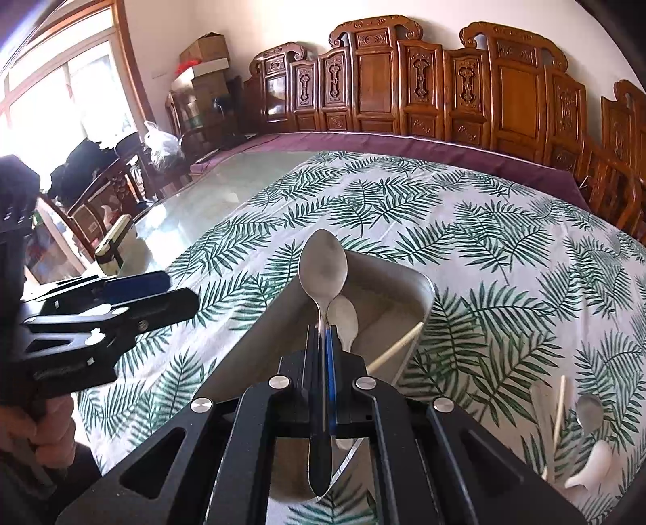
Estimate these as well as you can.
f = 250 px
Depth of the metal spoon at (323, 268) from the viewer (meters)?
0.148 meters.

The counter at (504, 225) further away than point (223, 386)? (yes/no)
Yes.

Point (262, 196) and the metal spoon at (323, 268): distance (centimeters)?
40.0 centimeters.

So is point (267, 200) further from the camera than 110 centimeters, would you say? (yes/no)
No.

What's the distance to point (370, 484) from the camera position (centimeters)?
13.5 centimeters.

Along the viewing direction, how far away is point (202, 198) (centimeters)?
58.4 centimeters.

